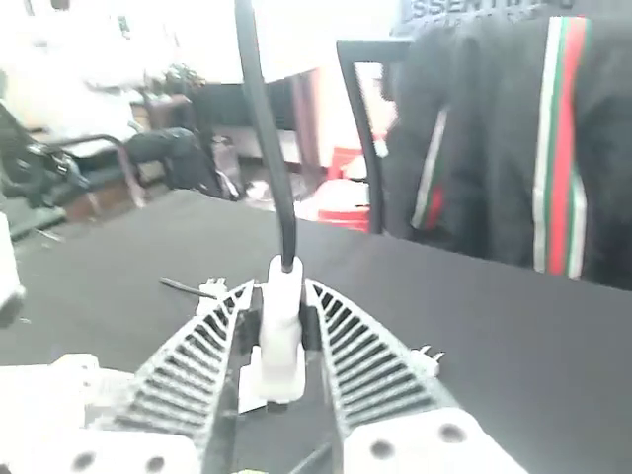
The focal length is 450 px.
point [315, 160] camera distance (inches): 88.9
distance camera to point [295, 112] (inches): 83.8
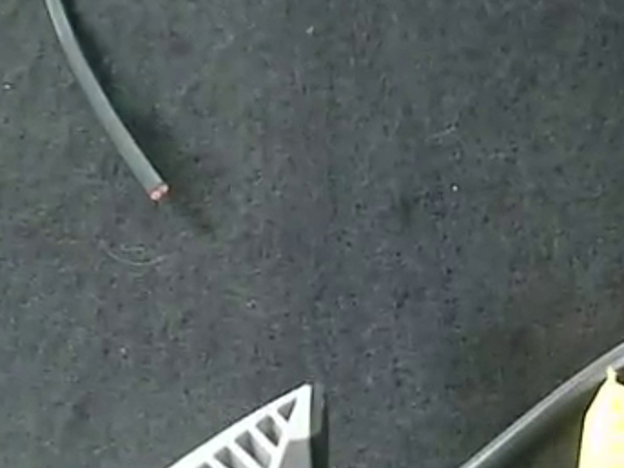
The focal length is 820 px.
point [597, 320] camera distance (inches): 5.8
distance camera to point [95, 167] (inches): 7.7
